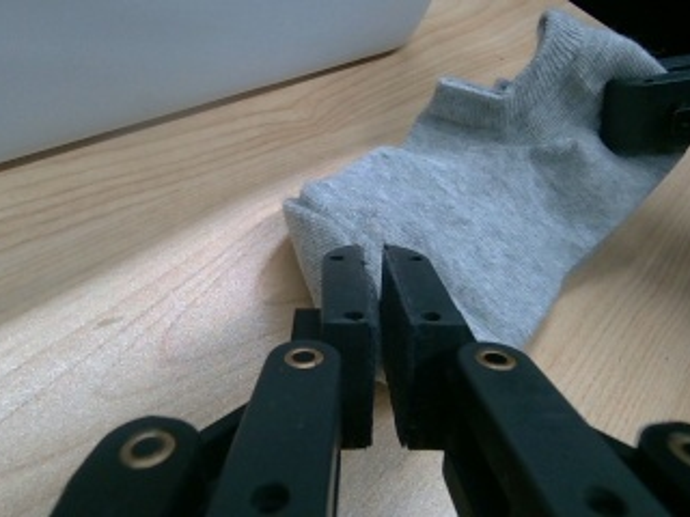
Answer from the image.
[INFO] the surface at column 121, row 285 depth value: 0.118 m
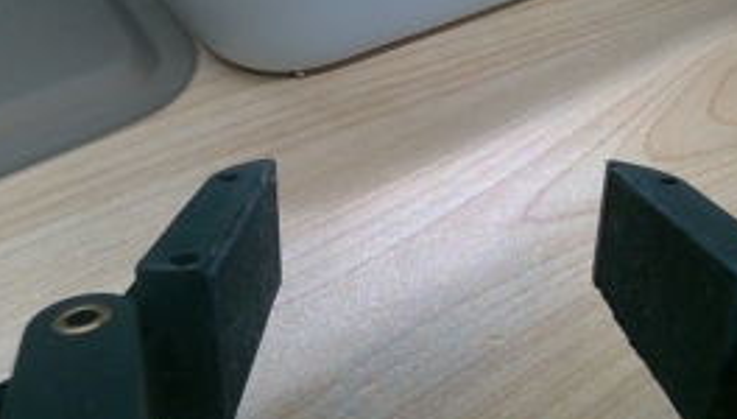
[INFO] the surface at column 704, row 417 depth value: 0.074 m
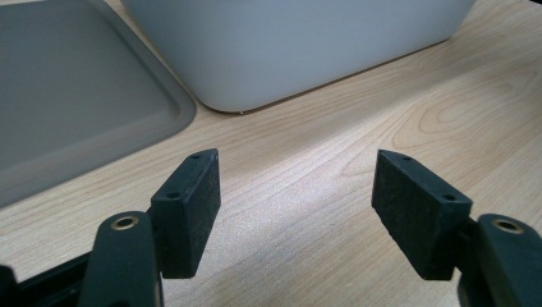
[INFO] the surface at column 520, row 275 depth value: 0.049 m
